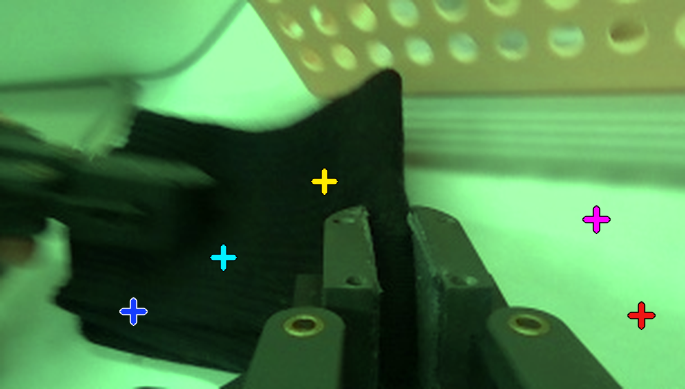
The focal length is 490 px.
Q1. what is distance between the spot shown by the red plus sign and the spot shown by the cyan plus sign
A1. Approx. 108 mm

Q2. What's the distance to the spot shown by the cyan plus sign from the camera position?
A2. Approx. 143 mm

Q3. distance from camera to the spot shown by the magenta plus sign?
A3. Approx. 123 mm

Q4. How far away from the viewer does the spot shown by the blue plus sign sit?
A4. Approx. 145 mm

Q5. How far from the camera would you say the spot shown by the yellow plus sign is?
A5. Approx. 139 mm

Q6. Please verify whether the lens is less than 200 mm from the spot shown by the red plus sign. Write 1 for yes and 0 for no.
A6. 1

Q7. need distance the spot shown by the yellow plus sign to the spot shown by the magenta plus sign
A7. Approx. 72 mm

